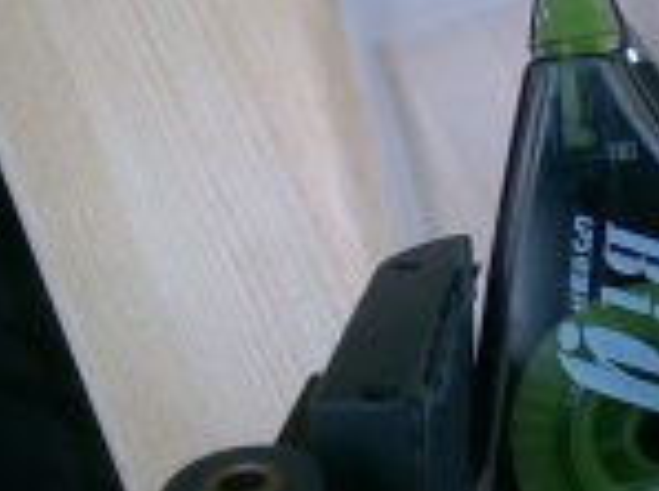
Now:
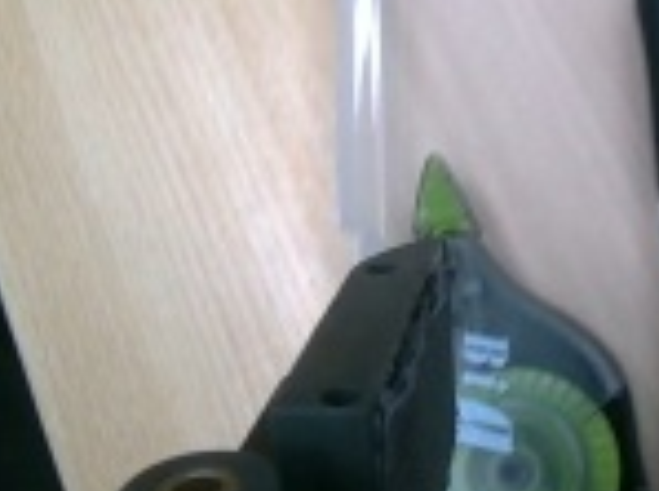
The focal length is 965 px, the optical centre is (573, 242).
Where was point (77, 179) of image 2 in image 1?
[145, 275]
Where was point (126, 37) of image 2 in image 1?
[183, 153]
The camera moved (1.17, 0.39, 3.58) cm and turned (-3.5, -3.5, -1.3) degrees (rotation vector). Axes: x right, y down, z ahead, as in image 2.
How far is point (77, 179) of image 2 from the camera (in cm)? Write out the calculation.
Match in image 1: (145, 275)
Lens distortion: small
Without the rotation = (145, 275) rotated by (3.5, 3.5, 1.3) degrees = (214, 207)
Shift in x = 214 - 77 = 137 px
Pixels from centre = 214 - 573 = -359 px
Depth = (focal length * move right - pixels from centre * move ahead) / shift = (965 * 1.17 - (-359) * 3.58) / 137 = (1129.05 - (-1285.22)) / 137 = 2414.27 / 137 = 17.6 cm
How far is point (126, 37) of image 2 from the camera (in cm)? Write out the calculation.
Match in image 1: (183, 153)
Lens distortion: small
Without the rotation = (183, 153) rotated by (3.5, 3.5, 1.3) degrees = (250, 88)
Shift in x = 250 - 126 = 124 px
Pixels from centre = 250 - 573 = -323 px
Depth = (focal length * move right - pixels from centre * move ahead) / shift = (965 * 1.17 - (-323) * 3.58) / 124 = (1129.05 - (-1156.34)) / 124 = 2285.39 / 124 = 18.4 cm
